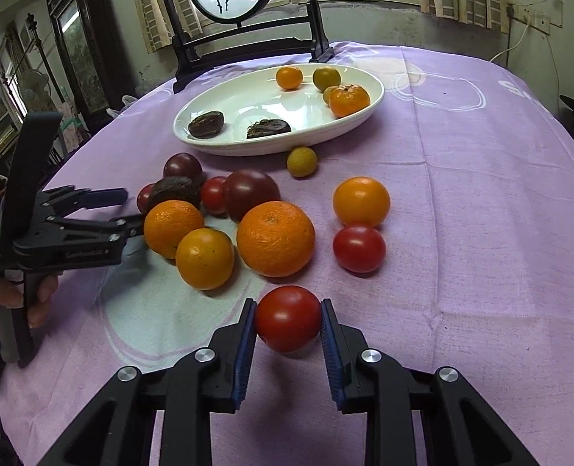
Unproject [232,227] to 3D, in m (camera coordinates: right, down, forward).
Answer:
(-0.041, -0.004, 0.193)

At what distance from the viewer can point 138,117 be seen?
0.442 metres

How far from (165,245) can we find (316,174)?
0.433ft

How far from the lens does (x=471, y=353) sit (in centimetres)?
10.0

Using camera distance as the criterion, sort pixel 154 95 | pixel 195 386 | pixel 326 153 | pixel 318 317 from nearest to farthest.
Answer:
pixel 195 386, pixel 318 317, pixel 326 153, pixel 154 95

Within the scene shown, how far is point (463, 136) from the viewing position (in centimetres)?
21.4

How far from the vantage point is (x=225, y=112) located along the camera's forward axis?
329 mm

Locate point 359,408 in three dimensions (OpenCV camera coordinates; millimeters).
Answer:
(21, 51, 62)

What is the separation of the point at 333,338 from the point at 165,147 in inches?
12.91

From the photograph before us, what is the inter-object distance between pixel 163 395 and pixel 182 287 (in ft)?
0.364

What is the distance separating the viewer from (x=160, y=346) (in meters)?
0.138

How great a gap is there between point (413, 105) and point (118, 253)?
341 mm

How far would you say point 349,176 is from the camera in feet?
0.677

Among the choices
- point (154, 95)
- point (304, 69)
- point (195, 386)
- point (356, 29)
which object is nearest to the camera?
point (195, 386)

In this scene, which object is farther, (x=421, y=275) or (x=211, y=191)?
(x=211, y=191)

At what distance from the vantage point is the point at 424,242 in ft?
0.496

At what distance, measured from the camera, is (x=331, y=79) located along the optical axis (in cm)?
29.9

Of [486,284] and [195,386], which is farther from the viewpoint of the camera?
[486,284]

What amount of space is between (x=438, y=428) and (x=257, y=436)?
0.292 feet

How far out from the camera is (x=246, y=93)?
1.163 ft

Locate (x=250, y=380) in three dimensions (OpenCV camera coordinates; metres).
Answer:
(-0.019, 0.076, 0.119)

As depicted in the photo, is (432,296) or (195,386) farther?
(432,296)

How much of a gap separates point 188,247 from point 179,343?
5.9 cm
